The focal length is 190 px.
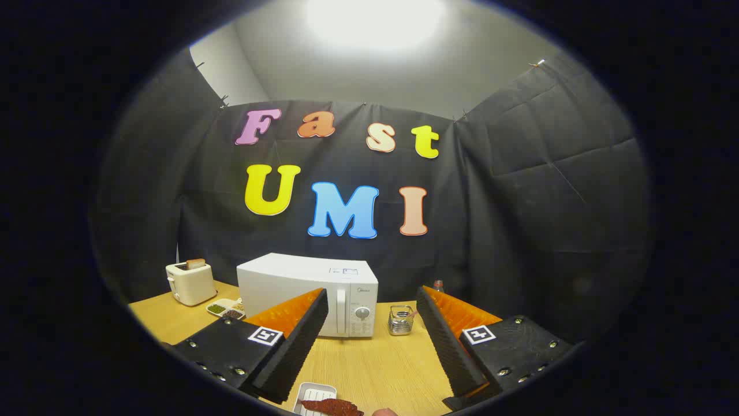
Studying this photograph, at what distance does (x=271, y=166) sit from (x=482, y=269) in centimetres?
121.6

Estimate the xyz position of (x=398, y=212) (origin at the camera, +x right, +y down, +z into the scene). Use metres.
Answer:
(0.121, -0.019, 0.980)

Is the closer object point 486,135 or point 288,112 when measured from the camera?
point 486,135

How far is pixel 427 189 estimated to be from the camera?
103.9cm

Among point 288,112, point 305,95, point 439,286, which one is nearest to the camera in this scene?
point 439,286

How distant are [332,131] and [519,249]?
118.1cm

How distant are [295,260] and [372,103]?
1239 mm

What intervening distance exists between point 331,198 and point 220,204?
650mm

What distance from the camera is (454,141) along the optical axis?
43.31 inches

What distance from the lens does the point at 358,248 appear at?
0.908 meters

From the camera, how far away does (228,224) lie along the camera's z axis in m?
0.781

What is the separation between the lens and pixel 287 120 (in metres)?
0.979

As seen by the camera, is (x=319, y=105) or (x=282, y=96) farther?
(x=282, y=96)

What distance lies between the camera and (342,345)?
0.406 meters

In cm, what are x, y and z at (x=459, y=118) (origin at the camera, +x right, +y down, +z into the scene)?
(64.9, -86.3, 117.6)

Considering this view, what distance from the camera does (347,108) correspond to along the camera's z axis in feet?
3.527

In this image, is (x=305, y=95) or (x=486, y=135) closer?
(x=486, y=135)

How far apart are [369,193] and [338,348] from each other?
80.5 centimetres

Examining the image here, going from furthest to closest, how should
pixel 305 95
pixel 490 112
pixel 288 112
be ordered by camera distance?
1. pixel 305 95
2. pixel 288 112
3. pixel 490 112

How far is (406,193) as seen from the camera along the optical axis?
1.010m

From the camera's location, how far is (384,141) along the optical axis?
1062mm

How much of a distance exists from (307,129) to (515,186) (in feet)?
3.777

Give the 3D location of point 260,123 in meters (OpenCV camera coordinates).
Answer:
(-0.749, -0.690, 0.927)
